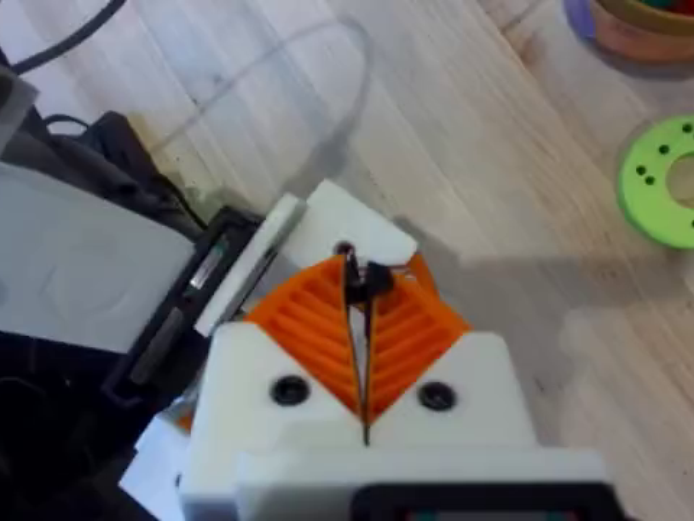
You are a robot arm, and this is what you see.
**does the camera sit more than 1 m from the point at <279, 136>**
no

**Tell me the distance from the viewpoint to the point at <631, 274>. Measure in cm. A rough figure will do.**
Roughly 36 cm.

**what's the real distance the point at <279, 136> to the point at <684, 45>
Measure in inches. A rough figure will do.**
Roughly 11 in in a straight line.

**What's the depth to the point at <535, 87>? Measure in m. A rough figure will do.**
It's roughly 0.38 m from the lens.

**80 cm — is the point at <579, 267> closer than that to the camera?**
yes

